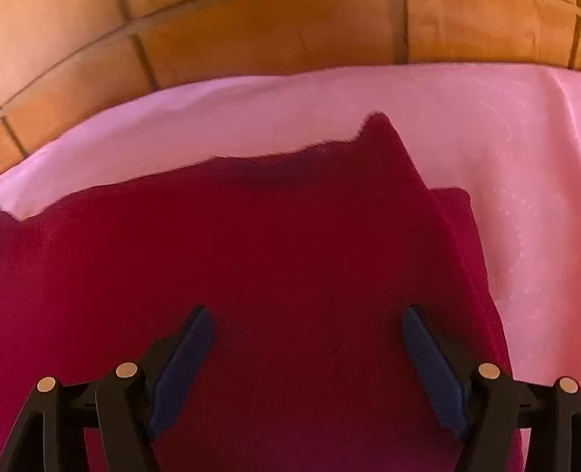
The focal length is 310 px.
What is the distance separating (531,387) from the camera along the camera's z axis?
0.061 m

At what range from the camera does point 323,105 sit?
0.956 ft

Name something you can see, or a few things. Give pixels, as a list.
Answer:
- bedspread (579, 197)

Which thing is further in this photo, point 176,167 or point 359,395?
point 176,167

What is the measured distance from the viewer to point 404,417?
3.67 inches

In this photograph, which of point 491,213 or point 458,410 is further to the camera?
point 491,213

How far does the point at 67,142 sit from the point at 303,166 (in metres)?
0.429

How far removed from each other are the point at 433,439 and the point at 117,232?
0.206 meters

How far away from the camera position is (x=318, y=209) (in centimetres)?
16.2

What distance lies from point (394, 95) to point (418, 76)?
0.208 feet

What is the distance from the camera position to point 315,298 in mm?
132

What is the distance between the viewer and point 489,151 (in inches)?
8.31

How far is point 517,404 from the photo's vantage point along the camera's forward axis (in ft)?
0.168

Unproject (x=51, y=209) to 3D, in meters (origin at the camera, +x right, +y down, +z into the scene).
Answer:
(-0.217, -0.024, 0.214)

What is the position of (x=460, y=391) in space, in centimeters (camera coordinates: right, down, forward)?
(4.3, 4.0, 6.2)

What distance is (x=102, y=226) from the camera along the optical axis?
185 millimetres

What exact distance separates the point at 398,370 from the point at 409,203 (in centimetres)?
8.4

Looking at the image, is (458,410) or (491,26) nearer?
(458,410)
